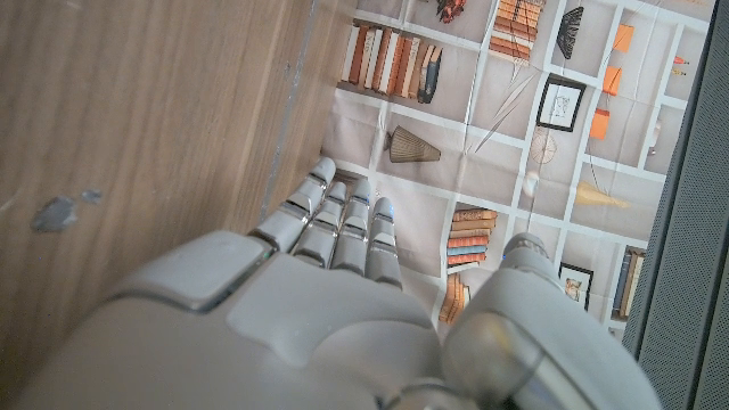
Of the surface at (112,163) and the surface at (322,146), nearest the camera position is the surface at (112,163).
Of the surface at (658,175) and the surface at (108,156), the shallower in depth is the surface at (108,156).
The picture puts the surface at (238,85) at a depth of 0.195 metres.
The surface at (621,302) has a depth from the camera of 0.641 metres.
The distance from the camera to the surface at (449,89) comes out to 0.585 metres.
